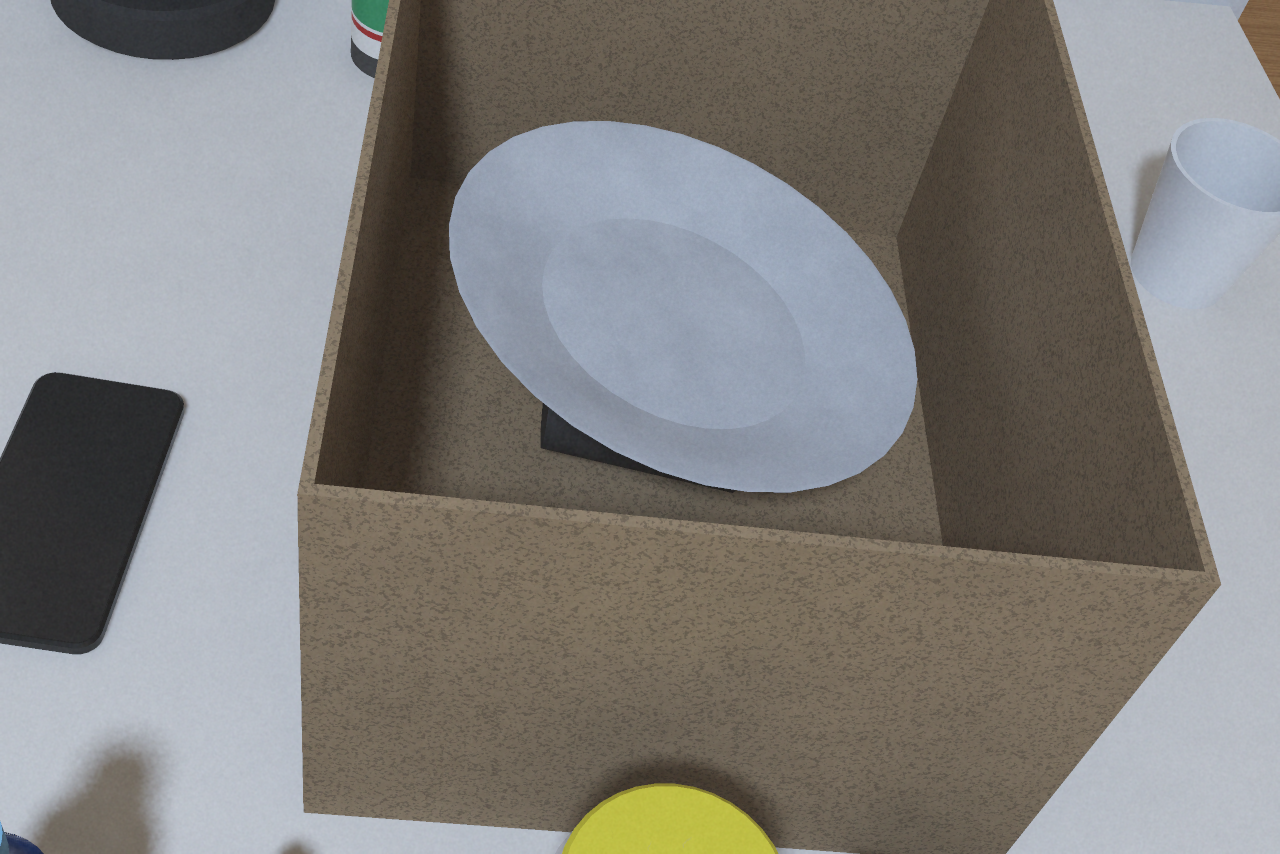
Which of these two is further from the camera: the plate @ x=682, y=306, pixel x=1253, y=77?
pixel x=1253, y=77
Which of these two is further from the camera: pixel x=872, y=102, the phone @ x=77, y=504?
pixel x=872, y=102
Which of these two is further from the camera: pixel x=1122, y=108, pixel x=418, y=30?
pixel x=1122, y=108
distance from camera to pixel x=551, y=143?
approx. 74.0 cm
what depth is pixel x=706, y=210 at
approx. 77.0 cm
